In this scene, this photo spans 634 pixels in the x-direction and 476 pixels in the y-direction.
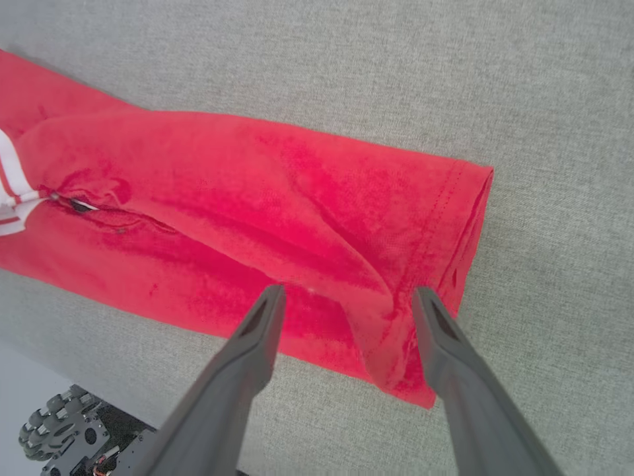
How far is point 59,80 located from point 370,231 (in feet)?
0.826

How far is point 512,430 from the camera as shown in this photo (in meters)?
0.057

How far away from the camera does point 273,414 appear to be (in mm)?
196

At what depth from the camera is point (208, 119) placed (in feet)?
0.639

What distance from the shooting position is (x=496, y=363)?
0.152 meters

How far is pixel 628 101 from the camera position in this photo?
14.3cm

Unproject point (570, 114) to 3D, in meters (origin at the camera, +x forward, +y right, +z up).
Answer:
(0.150, 0.125, 0.061)

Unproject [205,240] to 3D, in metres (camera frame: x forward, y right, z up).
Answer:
(0.185, -0.060, -0.001)

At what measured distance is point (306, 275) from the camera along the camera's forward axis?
0.163 m

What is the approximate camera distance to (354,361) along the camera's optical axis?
0.166 metres

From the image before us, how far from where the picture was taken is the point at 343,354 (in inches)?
6.59

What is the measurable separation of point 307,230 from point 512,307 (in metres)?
0.107

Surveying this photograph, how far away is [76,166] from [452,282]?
9.50 inches

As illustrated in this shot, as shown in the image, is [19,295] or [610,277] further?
[19,295]

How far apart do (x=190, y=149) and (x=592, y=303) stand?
0.730 feet

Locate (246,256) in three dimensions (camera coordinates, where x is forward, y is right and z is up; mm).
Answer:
(175, -36, -10)

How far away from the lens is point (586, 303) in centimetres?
14.1

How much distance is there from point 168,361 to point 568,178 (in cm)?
25.6

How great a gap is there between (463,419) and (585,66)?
183 millimetres

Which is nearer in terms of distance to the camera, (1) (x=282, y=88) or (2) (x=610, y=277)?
(2) (x=610, y=277)

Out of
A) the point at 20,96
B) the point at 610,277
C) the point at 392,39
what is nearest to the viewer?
the point at 610,277

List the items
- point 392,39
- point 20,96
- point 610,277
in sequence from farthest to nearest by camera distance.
point 20,96 > point 392,39 > point 610,277
